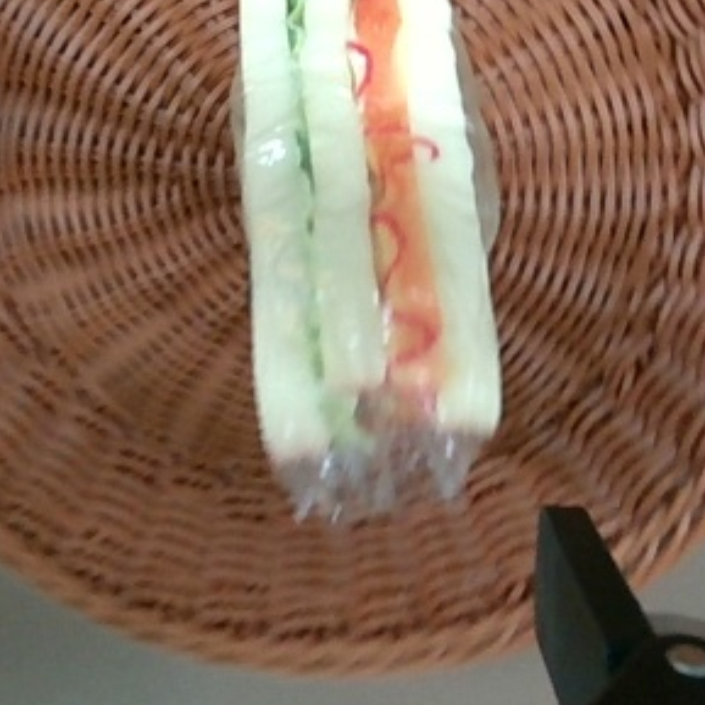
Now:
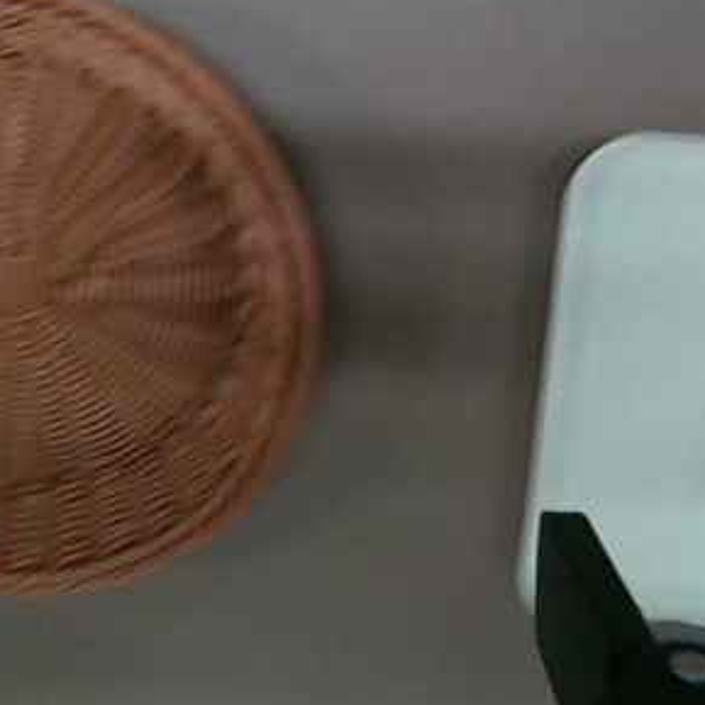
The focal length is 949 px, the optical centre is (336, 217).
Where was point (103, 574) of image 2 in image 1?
[276, 659]
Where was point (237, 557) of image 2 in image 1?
hidden
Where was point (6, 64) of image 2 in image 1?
out of view
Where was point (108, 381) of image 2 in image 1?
hidden
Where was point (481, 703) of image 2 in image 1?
out of view
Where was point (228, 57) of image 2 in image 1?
out of view
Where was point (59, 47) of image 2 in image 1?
out of view
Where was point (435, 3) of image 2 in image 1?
out of view
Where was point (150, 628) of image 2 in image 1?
out of view
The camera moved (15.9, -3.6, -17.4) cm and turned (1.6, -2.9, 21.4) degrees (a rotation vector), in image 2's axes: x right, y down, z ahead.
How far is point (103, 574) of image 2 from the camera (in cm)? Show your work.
Match in image 1: (276, 659)
Lens distortion: small
With the camera's turn undone = (276, 659) rotated by (-1.6, 2.9, -21.4) degrees = (495, 675)
Shift in x = 495 - 103 = 392 px
Pixels from centre = 495 - 336 = 159 px
Depth = (focal length × move right - pixels from centre × move ahead) / shift = (949 × 15.9 - 159 × (-17.4)) / 392 = (15089.1 - (-2766.6)) / 392 = 17855.7 / 392 = 45.6 cm
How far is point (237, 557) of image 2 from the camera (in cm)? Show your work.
Match in image 1: hidden, so can't triangulate
Depth ≈ 51.0 cm
